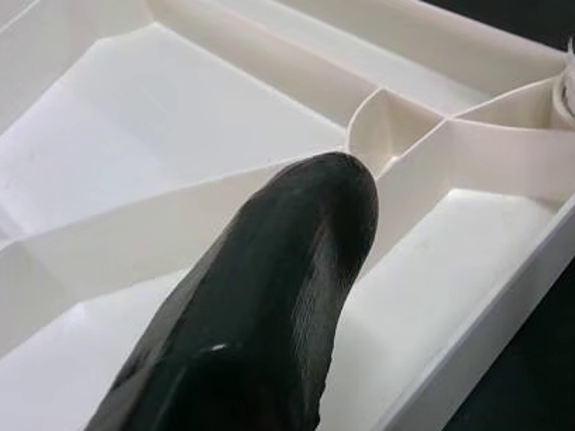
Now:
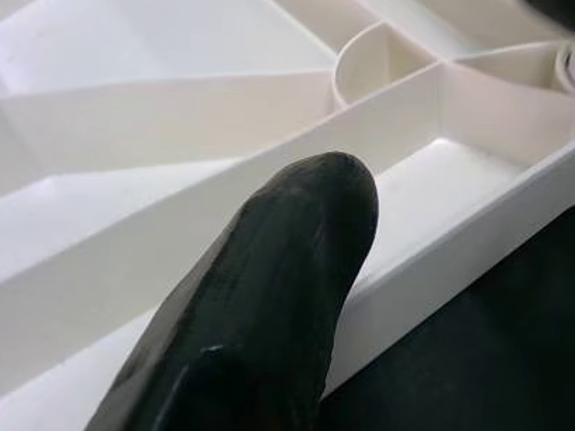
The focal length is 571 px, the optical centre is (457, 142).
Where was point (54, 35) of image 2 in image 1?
[45, 154]
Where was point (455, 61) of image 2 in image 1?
[460, 116]
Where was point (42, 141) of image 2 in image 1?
[68, 270]
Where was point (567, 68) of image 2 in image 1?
[565, 103]
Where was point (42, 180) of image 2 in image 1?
[75, 309]
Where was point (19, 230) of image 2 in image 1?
[64, 366]
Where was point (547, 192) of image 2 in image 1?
[574, 228]
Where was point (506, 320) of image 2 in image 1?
[560, 358]
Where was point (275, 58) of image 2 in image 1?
[275, 138]
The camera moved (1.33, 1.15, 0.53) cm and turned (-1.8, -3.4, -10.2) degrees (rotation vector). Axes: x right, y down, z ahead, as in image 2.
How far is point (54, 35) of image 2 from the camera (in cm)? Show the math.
In image 1: (45, 154)
Lens distortion: too large to triangulate
Depth by eye ≈ 20.6 cm
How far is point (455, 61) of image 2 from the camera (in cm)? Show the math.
In image 1: (460, 116)
Lens distortion: small
Corrected for the turn = (460, 116) rotated by (1.8, 3.4, 10.2) degrees = (500, 102)
Disparity in x = 500 − 455 = 45 px
Pixels from centre = 500 − 457 = 43 px
Depth = (focal length × move right − pixels from centre × move ahead) ÷ disparity = (571 × 1.33 − 43 × 0.53) ÷ 45 = (759.43 − 22.79) ÷ 45 = 736.64 ÷ 45 = 16.4 cm
